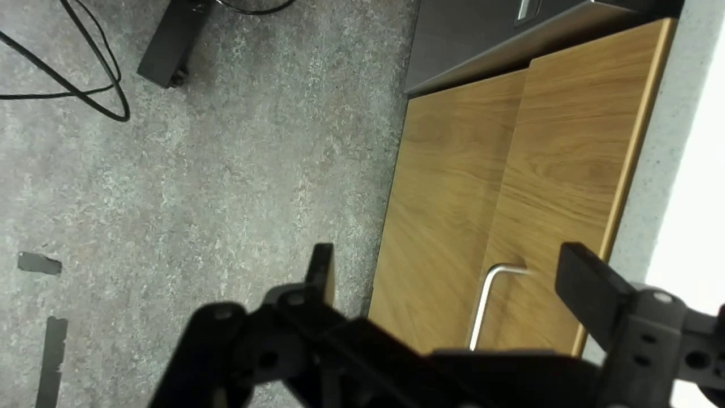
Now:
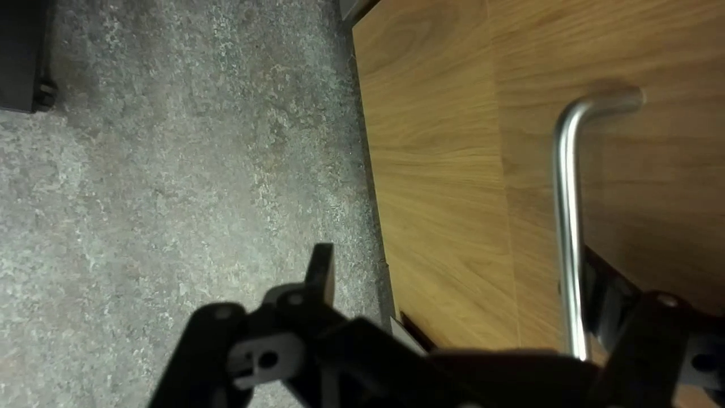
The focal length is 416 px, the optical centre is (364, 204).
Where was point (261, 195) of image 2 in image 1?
[300, 197]
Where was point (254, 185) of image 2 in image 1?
[297, 187]
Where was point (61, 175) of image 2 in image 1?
[167, 134]
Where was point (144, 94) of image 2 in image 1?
[243, 96]
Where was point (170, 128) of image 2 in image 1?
[252, 126]
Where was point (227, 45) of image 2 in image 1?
[315, 79]
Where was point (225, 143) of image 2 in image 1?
[287, 149]
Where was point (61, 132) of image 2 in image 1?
[179, 104]
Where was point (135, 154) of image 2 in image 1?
[222, 136]
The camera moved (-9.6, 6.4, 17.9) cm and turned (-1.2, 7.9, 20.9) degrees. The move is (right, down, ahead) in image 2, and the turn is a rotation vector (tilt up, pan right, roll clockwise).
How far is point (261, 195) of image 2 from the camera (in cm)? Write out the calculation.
In image 1: (300, 197)
Lens distortion: small
Corrected for the turn = (300, 197) rotated by (1.2, -7.9, -20.9) degrees = (241, 223)
Parallax in y = 223 - 195 = 28 px
Pixels from centre = 223 - 204 = 19 px
Depth = (focal length · move down - pixels from centre · move ahead) / parallax = (416 · 6.4 - 19 · 17.9) / 28 = (2662.4 - 340.1) / 28 = 2322.3 / 28 = 82.9 cm
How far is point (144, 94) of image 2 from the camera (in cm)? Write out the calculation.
In image 1: (243, 96)
Lens distortion: small
Corrected for the turn = (243, 96) rotated by (1.2, -7.9, -20.9) degrees = (143, 145)
Parallax in y = 145 - 94 = 51 px
Pixels from centre = 145 - 204 = -59 px
Depth = (focal length · move down - pixels from centre · move ahead) / parallax = (416 · 6.4 - (-59) · 17.9) / 51 = (2662.4 - (-1056.1)) / 51 = 3718.5 / 51 = 72.9 cm
